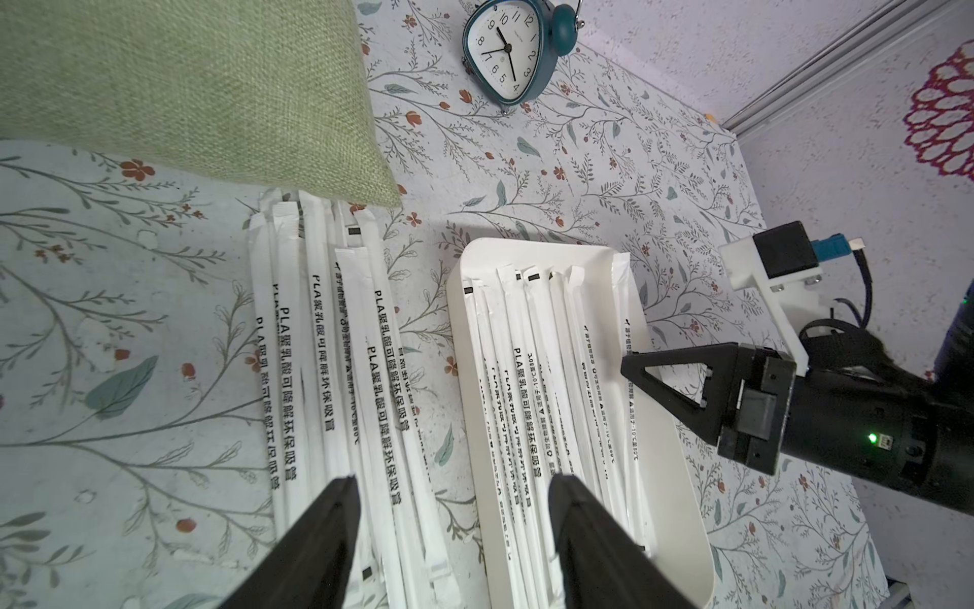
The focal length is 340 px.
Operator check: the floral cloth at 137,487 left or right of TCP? left
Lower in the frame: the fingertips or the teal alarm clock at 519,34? the fingertips
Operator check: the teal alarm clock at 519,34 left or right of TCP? right
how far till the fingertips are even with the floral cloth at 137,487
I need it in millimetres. 44mm
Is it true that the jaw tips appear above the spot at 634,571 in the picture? yes
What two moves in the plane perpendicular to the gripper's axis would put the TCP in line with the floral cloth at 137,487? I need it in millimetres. left by 154mm, down by 58mm
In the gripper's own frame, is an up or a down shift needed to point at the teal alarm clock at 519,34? up
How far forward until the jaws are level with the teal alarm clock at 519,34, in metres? 0.321m
